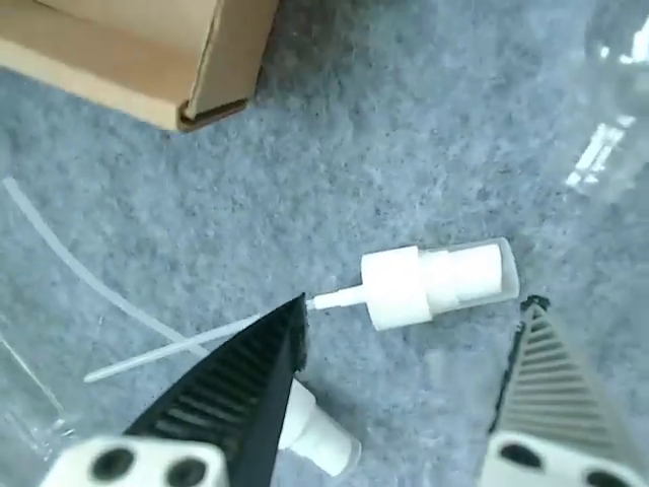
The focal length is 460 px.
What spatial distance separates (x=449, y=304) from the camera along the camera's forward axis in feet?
0.412

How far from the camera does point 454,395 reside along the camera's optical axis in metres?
0.156

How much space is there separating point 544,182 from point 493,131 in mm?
20

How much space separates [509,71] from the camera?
116 mm

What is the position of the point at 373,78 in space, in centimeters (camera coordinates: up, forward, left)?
(4.4, 12.3, -1.3)

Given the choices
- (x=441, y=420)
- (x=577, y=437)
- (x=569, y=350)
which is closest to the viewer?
(x=577, y=437)

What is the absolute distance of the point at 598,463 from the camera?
0.069 metres

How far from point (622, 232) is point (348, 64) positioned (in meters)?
0.087

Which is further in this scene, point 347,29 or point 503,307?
point 503,307

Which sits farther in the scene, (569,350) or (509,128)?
(509,128)

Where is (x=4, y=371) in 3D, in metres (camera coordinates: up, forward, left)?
(-0.057, 0.205, 0.143)

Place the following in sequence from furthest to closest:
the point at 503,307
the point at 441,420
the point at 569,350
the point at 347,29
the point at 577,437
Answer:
the point at 441,420 → the point at 503,307 → the point at 347,29 → the point at 569,350 → the point at 577,437

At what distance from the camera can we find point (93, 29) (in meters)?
0.125

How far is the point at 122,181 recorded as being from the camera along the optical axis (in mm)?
153

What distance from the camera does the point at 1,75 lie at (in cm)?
14.8

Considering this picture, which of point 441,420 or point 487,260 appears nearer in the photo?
point 487,260

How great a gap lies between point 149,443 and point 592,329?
0.409ft

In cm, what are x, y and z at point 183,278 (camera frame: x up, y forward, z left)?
(-1.2, 16.3, 5.0)

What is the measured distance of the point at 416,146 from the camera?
0.128 m

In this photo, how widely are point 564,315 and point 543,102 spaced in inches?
2.46

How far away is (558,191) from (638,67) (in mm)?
34

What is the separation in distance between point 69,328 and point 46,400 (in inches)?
1.88

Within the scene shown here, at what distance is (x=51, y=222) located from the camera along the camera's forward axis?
16.6 cm
